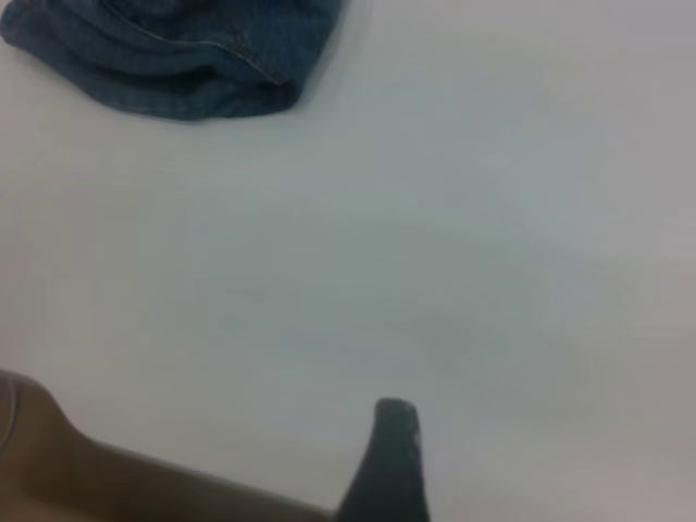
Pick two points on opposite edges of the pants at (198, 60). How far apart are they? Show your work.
True span ≈ 22.0 cm
Endpoints: (40, 60), (318, 60)
Apparent span = 318 - 40 = 278 px
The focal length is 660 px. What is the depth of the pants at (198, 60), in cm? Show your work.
Distance from the camera = focal length * true span / apparent span = 660 * 22.0 / 278 = 52.2 cm
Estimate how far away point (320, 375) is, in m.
0.411
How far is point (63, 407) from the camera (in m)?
0.406
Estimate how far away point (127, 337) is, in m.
0.427
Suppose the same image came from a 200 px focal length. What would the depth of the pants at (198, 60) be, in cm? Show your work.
Distance from the camera = focal length * true span / apparent span = 200 * 22.0 / 278 = 15.8 cm
